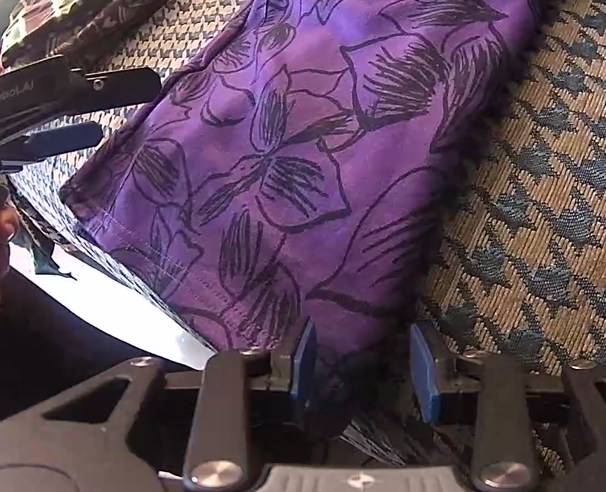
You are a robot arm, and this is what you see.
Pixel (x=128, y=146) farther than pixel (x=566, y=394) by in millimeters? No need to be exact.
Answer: Estimated 223 millimetres.
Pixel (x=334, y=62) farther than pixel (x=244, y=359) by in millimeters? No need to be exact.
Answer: Estimated 143 millimetres.
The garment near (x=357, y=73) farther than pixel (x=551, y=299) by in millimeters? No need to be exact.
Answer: Estimated 82 millimetres.
